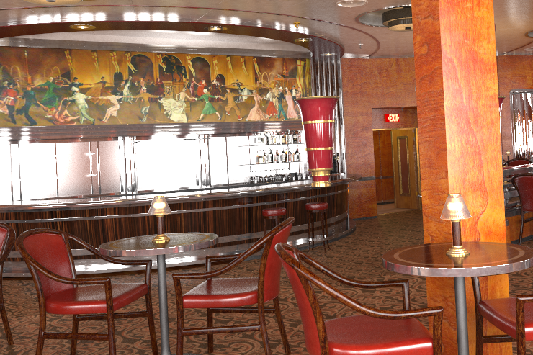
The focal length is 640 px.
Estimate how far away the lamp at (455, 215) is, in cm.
267.4
